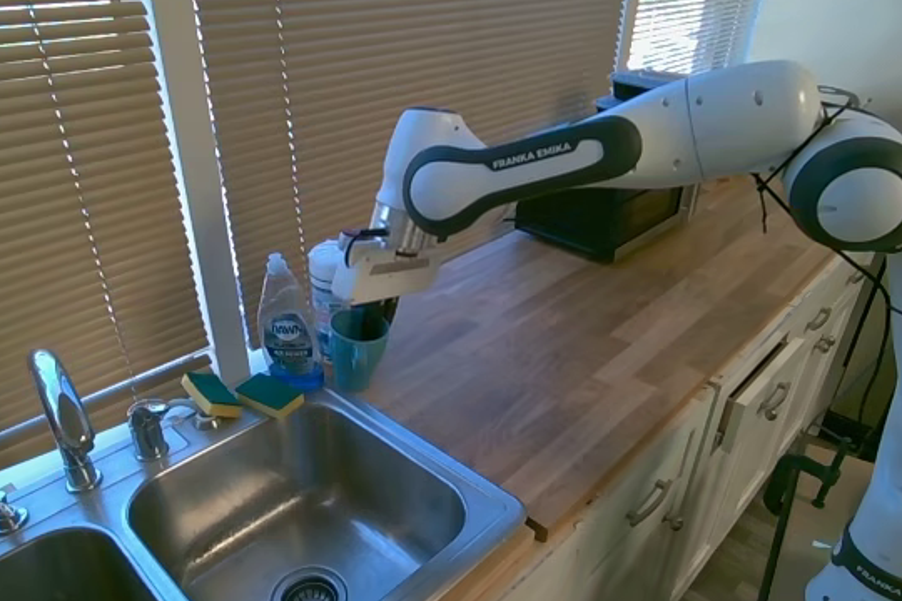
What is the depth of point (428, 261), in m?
0.97
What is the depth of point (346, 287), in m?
0.85
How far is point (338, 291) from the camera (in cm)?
85.8
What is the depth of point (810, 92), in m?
0.64
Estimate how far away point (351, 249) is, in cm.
83.5
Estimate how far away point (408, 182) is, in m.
0.76
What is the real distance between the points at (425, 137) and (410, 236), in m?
0.12
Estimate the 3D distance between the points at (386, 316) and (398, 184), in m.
0.20
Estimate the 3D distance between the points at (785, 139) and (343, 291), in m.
0.51
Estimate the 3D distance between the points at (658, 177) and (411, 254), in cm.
32.7
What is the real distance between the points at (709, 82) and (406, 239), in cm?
38.3
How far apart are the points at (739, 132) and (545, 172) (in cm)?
18.7
